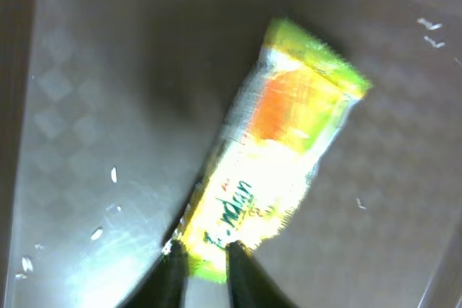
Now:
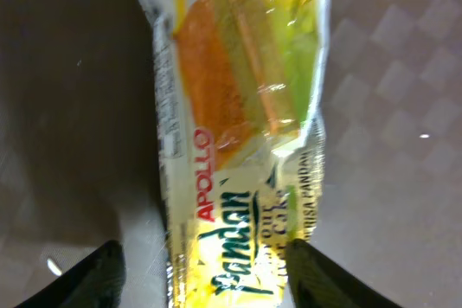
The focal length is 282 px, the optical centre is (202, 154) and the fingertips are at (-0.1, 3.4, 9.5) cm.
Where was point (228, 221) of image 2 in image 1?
[233, 199]
